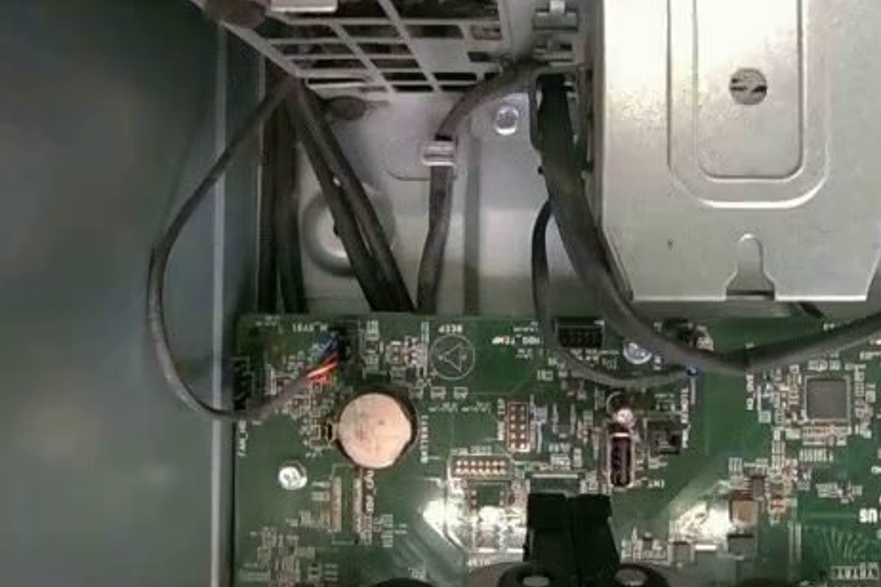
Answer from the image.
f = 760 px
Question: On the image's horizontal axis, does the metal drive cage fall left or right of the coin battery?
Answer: Right.

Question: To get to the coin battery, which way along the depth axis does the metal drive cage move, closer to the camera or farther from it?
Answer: Farther.

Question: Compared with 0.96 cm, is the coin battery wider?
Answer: Yes.

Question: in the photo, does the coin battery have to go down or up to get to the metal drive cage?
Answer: Up.

